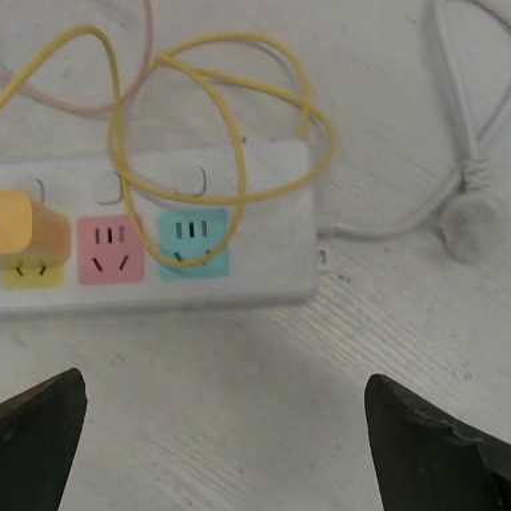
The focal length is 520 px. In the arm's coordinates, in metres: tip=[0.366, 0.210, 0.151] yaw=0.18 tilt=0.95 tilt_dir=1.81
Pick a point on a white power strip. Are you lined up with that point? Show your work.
White power strip: at (270, 262)
Spot straight below the gripper: (253, 373)
Error right in the image: about 0.009 m
Error up in the image: about 0.054 m
Image right, in the arm's axes = (cos(yaw), sin(yaw)) = (cos(0.18), sin(0.18)) = (0.984, 0.179)
Image up, in the arm's axes = (-sin(yaw), cos(yaw)) = (-0.179, 0.984)
Move = error right * image right + error up * image up = 0.009 * (0.984, 0.179) + 0.054 * (-0.179, 0.984) = (-0.001, 0.055) m
New position = tip + move = (0.366, 0.210) + (-0.001, 0.055) = (0.365, 0.265) m
Distance to move = sqrt((-0.001)^2 + 0.055^2) = 0.055 m
Lined up (within 0.02 m)? 0.055 >= 0.02, so no
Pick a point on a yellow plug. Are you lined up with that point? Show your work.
Yellow plug: at (22, 228)
Spot straight below the gripper: (253, 373)
Error right in the image: about -0.093 m
Error up in the image: about 0.062 m
Image right, in the arm's axes = (cos(yaw), sin(yaw)) = (cos(0.18), sin(0.18)) = (0.984, 0.179)
Image up, in the arm's axes = (-sin(yaw), cos(yaw)) = (-0.179, 0.984)
Move = error right * image right + error up * image up = -0.093 * (0.984, 0.179) + 0.062 * (-0.179, 0.984) = (-0.103, 0.044) m
New position = tip + move = (0.366, 0.210) + (-0.103, 0.044) = (0.263, 0.254) m
Distance to move = sqrt((-0.103)^2 + 0.044^2) = 0.112 m
Lined up (within 0.02 m)? 0.112 >= 0.02, so no
